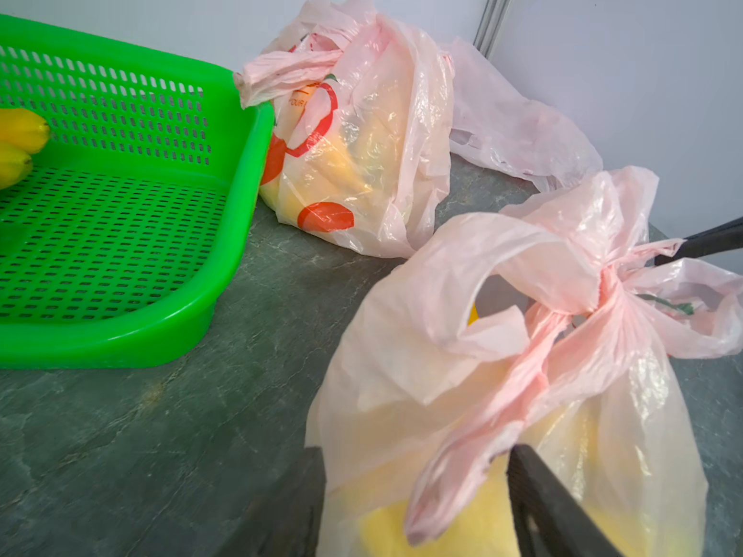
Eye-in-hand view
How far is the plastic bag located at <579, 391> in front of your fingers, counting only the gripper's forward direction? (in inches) About 1.1in
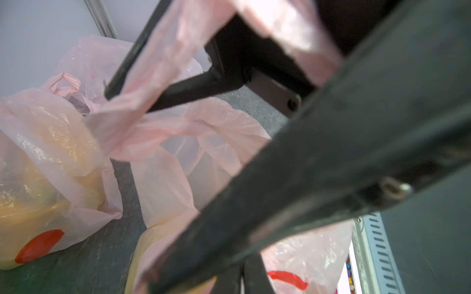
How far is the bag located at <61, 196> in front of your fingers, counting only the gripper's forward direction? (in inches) About 4.3in
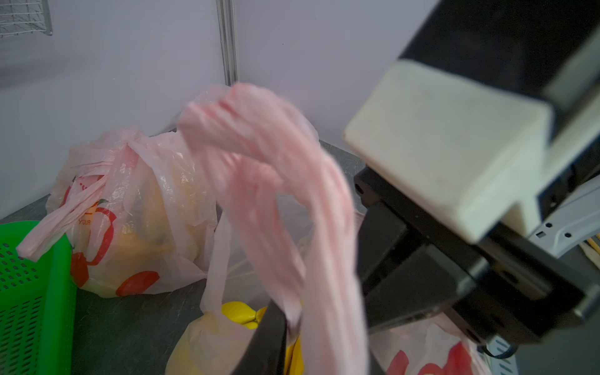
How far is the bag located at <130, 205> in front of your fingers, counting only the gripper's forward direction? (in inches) About 7.0in
